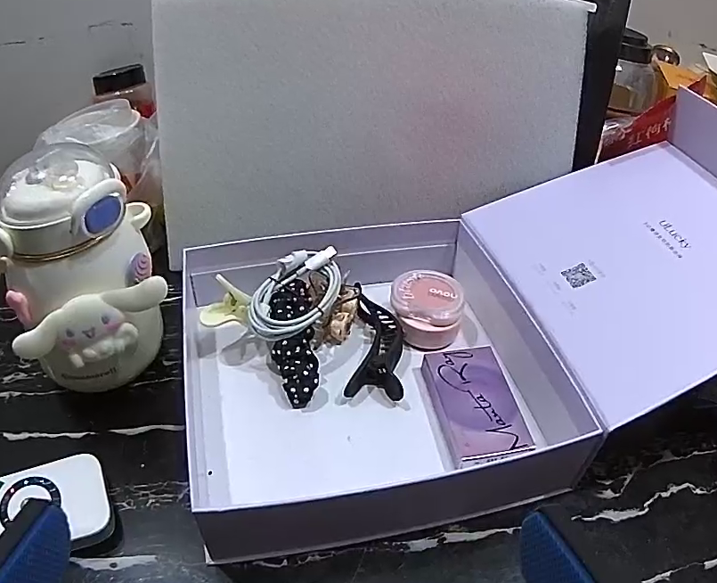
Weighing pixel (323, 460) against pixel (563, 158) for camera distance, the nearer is pixel (323, 460).
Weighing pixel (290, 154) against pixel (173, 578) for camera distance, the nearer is pixel (173, 578).
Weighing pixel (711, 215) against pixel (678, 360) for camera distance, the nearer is pixel (678, 360).
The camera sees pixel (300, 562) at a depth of 26.6 centimeters.
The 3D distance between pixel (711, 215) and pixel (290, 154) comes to 33.5 centimeters.
